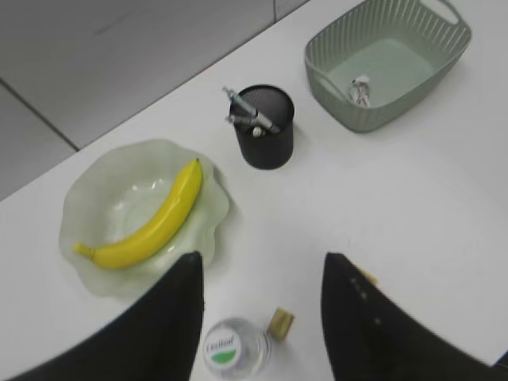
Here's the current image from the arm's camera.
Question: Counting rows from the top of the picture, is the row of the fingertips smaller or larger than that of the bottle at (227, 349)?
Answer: Smaller

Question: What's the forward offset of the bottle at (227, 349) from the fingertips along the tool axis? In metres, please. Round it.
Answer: Approximately 0.14m

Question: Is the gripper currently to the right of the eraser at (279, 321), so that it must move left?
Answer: Nope

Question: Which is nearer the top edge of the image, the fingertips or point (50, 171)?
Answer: Point (50, 171)

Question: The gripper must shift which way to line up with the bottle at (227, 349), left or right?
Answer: Left

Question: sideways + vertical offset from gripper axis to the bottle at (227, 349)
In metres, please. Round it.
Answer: 0.03m to the left and 0.16m down

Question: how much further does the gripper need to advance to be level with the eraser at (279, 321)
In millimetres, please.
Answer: Approximately 270mm

